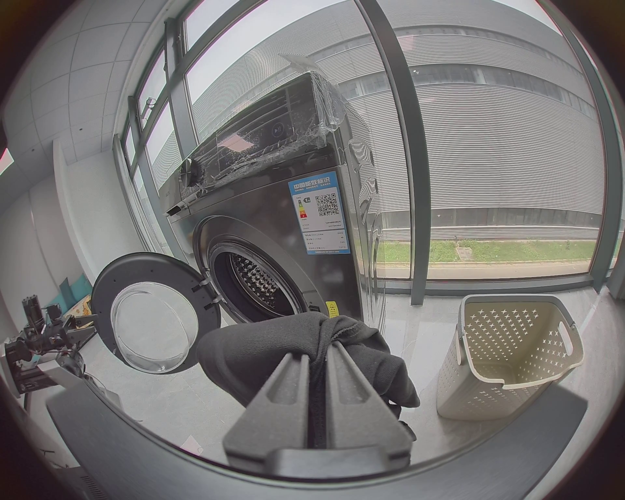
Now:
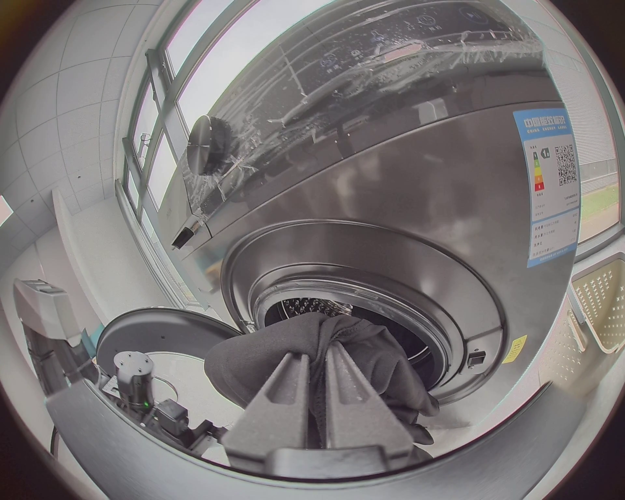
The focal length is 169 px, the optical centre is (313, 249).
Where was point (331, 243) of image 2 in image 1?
[234, 227]
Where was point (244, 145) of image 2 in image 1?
[204, 181]
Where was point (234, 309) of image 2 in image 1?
[199, 259]
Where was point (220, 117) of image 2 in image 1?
[196, 160]
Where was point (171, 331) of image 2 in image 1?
[158, 266]
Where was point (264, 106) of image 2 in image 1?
[210, 168]
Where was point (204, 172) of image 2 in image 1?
[188, 185]
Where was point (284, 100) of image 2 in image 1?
[215, 169]
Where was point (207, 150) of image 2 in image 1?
[190, 174]
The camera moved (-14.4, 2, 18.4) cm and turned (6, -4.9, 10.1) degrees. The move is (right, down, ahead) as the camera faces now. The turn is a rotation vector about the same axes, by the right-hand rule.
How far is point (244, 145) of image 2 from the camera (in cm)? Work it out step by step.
Match in image 1: (204, 181)
Lens distortion: too large to triangulate
Depth ≈ 11.6 cm
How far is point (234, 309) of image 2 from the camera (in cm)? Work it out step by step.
Match in image 1: (199, 259)
Lens distortion: too large to triangulate
Depth ≈ 30.5 cm
